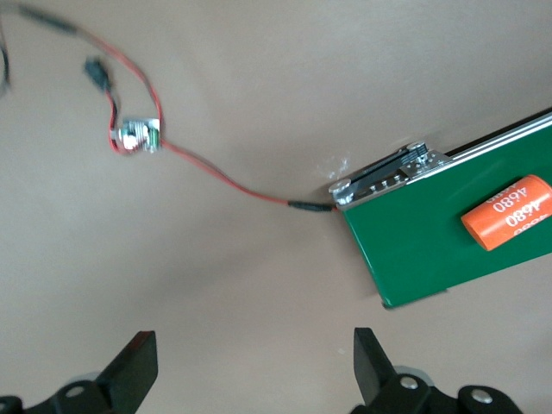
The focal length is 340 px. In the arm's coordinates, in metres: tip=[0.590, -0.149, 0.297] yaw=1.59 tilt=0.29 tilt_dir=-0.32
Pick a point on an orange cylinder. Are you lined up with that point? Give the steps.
Orange cylinder: pixel (522, 204)
Where the gripper would land: (292, 176)
Offset right in the image ≈ 0.248 m
Offset up in the image ≈ -0.008 m
Image right, in the arm's axes = (cos(yaw), sin(yaw)) = (cos(1.59), sin(1.59)) = (-0.019, 1.000)
Image up, in the arm's axes = (-sin(yaw), cos(yaw)) = (-1.000, -0.019)
Move = offset right × image right + offset up × image up = 0.248 × (-0.019, 1.000) + (-0.008) × (-1.000, -0.019) = (0.003, 0.248) m
Goal = tip + move = (0.590, -0.149) + (0.003, 0.248) = (0.593, 0.099) m
Length of the move = √(0.003² + 0.248²) = 0.248 m
Lined up (within 0.02 m)? 0.248 ≥ 0.02, so no
